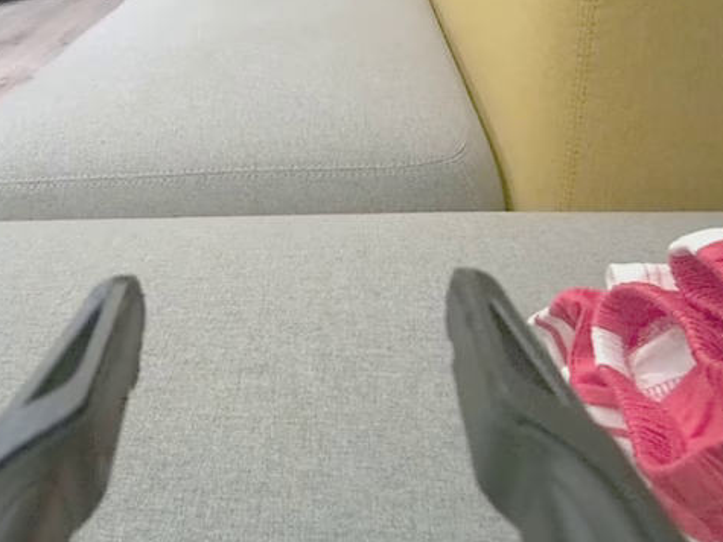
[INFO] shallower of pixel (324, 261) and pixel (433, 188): pixel (324, 261)
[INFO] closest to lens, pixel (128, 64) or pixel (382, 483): pixel (382, 483)
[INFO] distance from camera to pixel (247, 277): 423 mm
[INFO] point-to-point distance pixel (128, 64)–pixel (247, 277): 528 mm
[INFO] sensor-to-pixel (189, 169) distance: 668 mm
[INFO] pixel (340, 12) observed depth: 1013 mm
